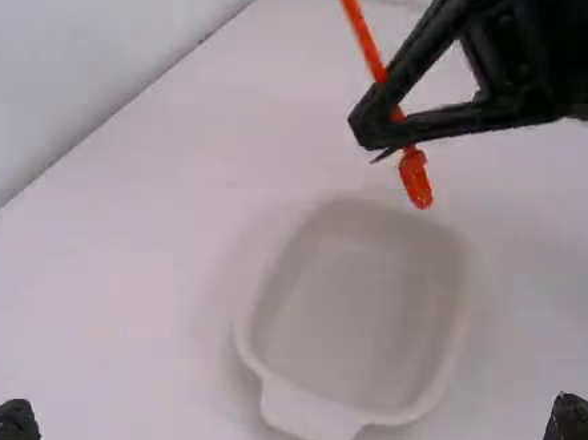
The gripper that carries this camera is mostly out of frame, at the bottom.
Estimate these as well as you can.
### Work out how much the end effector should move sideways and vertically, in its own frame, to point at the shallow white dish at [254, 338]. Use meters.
Go 0.026 meters to the left and 0.152 meters down.

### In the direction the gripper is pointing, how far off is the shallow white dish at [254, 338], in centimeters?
22.6 centimeters in the pointing direction.

